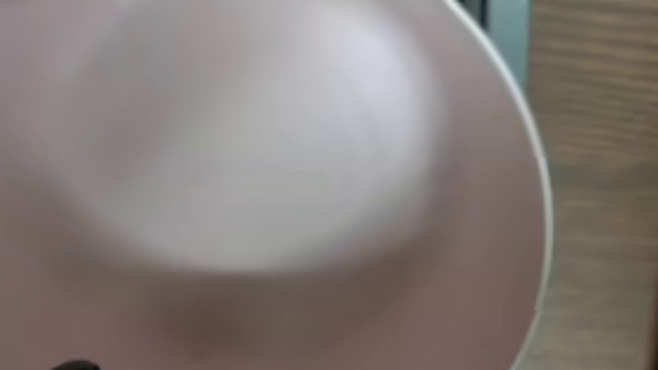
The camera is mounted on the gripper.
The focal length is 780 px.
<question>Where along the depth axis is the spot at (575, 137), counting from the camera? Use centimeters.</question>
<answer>Close to 26.8 cm.</answer>
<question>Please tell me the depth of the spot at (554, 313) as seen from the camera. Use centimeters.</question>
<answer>I'd estimate 29.3 cm.</answer>
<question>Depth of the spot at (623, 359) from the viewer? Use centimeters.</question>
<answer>It's 29.8 cm away.</answer>
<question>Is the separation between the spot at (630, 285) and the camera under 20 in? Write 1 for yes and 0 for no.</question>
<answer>1</answer>
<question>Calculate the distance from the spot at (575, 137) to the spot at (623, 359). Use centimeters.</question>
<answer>Around 9.6 cm, point to point.</answer>
